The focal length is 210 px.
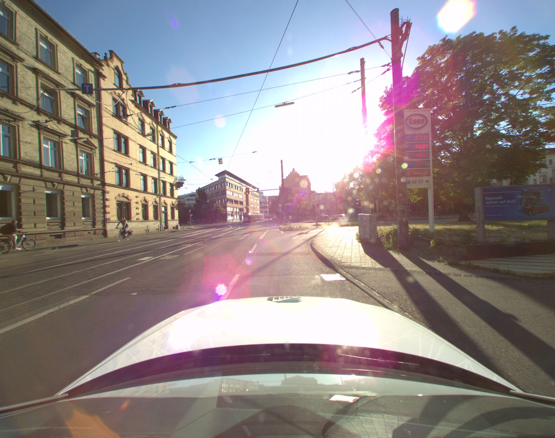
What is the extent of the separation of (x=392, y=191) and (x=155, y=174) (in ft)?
94.6

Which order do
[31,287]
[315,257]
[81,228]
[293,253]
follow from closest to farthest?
[31,287] < [315,257] < [293,253] < [81,228]

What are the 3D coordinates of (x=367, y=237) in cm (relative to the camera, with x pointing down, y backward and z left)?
(92, -986, -406)

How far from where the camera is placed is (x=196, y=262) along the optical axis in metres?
7.40

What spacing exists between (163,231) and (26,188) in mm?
16305

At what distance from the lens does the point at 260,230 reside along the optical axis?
78.9ft

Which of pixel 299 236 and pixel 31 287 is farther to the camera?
pixel 299 236

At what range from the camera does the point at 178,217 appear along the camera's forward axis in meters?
34.3

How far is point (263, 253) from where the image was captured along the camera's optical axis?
8.79 meters

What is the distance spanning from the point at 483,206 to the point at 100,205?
2540cm

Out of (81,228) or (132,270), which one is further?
(81,228)

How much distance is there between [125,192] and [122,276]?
2051 centimetres

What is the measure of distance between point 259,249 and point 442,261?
23.0ft

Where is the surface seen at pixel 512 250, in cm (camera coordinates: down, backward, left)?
(83, -533, -592)

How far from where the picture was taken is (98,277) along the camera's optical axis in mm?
5821

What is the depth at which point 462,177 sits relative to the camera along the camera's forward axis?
16.8 meters

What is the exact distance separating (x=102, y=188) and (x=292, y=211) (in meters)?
44.4

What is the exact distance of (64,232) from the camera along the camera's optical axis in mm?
15364

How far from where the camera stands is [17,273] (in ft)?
21.7

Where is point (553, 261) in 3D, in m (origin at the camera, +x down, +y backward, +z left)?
(0.91, -4.39, -5.75)

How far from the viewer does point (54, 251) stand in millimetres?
11985

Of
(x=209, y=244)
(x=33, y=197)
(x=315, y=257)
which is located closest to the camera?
(x=315, y=257)
